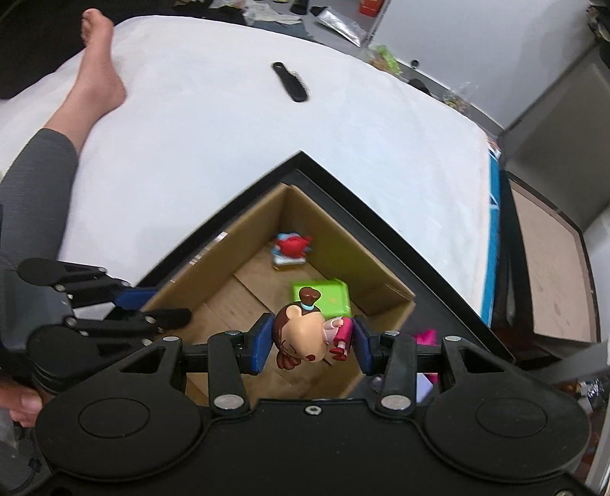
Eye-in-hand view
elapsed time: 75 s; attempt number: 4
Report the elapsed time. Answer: 75 seconds
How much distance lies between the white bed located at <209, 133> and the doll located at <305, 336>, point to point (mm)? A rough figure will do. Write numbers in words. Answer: Three hundred sixty-five millimetres
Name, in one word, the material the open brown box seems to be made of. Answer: Cardboard
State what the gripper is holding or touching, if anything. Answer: The gripper is holding a small doll-like figure with brown hair and pink clothing.
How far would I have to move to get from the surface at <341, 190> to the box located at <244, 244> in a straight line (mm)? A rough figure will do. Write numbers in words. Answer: One hundred forty-nine millimetres
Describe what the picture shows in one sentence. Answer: A black gripper holds a small toy figure above an open cardboard box with other toys in it, beside a white bed-like surface where a person's bare foot and a black hairbrush can be seen.
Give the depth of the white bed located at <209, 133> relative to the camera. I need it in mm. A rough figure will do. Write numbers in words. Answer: Three hundred seventy-seven millimetres
